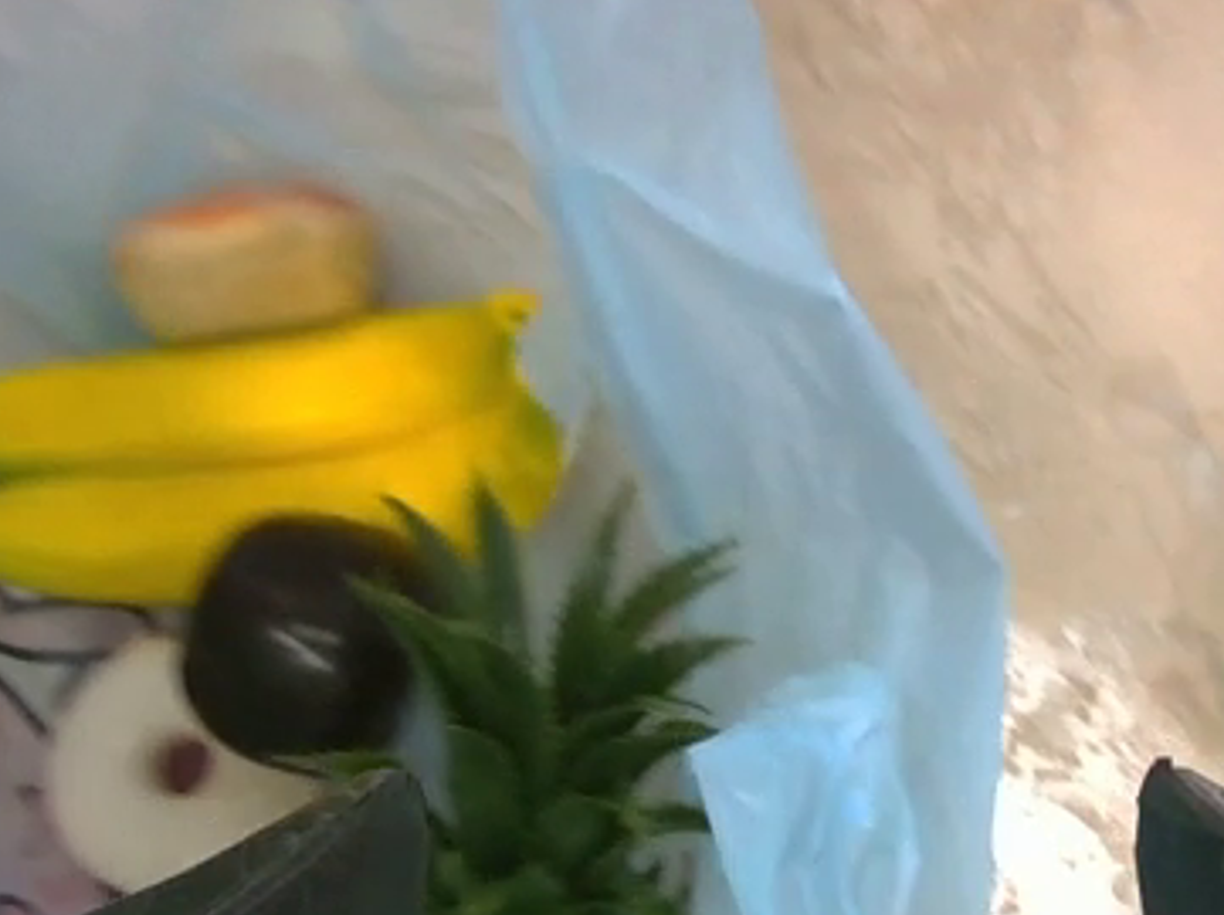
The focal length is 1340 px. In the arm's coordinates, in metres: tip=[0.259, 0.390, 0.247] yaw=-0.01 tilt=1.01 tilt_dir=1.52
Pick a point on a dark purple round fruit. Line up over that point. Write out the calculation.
Dark purple round fruit: pixel (289, 665)
Where the gripper would land: (733, 798)
Gap right in the picture ≈ -0.098 m
Gap up in the picture ≈ 0.028 m
Picture right, in the arm's axes = (cos(yaw), sin(yaw)) = (cos(-0.01), sin(-0.01)) = (1.000, -0.010)
Picture up, in the arm's axes = (-sin(yaw), cos(yaw)) = (0.010, 1.000)
Move = gap right × picture right + gap up × picture up = -0.098 × (1.000, -0.010) + 0.028 × (0.010, 1.000) = (-0.098, 0.029) m
New position = tip + move = (0.259, 0.390) + (-0.098, 0.029) = (0.161, 0.419) m
Length of the move = √((-0.098)² + 0.029²) = 0.102 m
Lined up already (within 0.02 m)? 0.102 ≥ 0.02, so no
